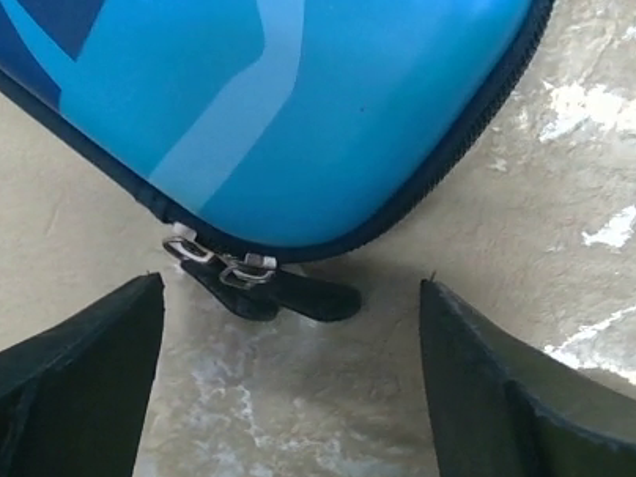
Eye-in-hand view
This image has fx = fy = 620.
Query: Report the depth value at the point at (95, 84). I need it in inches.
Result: about 4.7 inches
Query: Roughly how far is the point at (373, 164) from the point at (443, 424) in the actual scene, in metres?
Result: about 0.054 metres
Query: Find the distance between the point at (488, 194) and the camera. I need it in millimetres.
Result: about 145 millimetres
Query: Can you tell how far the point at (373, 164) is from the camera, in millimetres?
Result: about 114 millimetres
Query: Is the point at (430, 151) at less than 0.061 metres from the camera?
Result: no
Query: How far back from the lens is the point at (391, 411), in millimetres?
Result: about 161 millimetres
